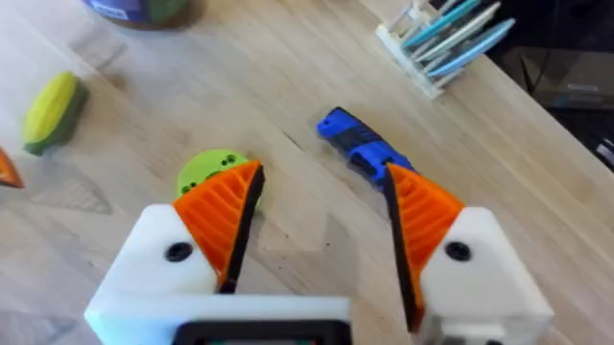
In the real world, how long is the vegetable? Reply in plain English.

The true length of the vegetable, not its pixel size, is 0.088 metres.

